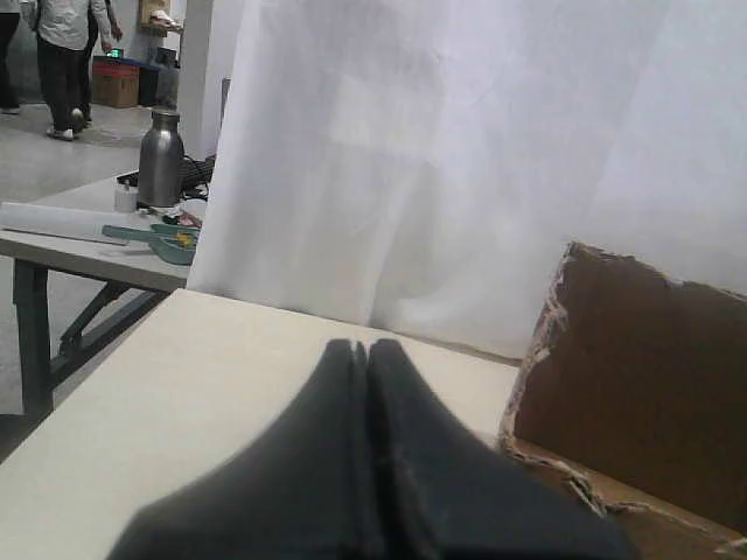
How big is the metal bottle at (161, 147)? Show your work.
Physical size ~ 15.5 cm
Edge pixels: (157, 207), (165, 110)
Size in the image = sqrt((165 - 157)**2 + (207 - 110)**2) = 97 px
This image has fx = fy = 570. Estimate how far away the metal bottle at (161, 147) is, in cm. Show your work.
Depth = focal length * physical size / size in the image = 570 * 15.5 / 97 = 91.1 cm
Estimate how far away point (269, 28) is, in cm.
60.6
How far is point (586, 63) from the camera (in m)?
0.618
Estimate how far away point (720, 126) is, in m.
0.628
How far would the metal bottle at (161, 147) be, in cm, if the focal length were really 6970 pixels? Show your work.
Depth = focal length * physical size / size in the image = 6970 * 15.5 / 97 = 1113.8 cm
